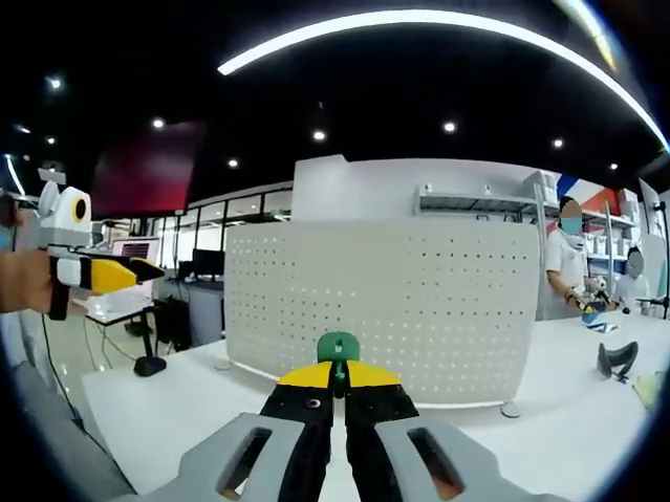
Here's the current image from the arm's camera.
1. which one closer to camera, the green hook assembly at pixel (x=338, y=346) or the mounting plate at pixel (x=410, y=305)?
the green hook assembly
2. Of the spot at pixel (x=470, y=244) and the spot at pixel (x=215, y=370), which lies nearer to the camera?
the spot at pixel (x=470, y=244)
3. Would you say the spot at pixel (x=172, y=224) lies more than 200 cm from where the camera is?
yes
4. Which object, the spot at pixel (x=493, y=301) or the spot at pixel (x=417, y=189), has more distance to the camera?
the spot at pixel (x=417, y=189)
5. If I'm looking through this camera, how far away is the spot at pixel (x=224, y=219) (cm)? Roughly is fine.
around 442 cm
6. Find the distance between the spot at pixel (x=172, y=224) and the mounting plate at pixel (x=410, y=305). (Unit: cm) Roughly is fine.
around 637 cm
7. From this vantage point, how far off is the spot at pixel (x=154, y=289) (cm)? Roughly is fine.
around 316 cm
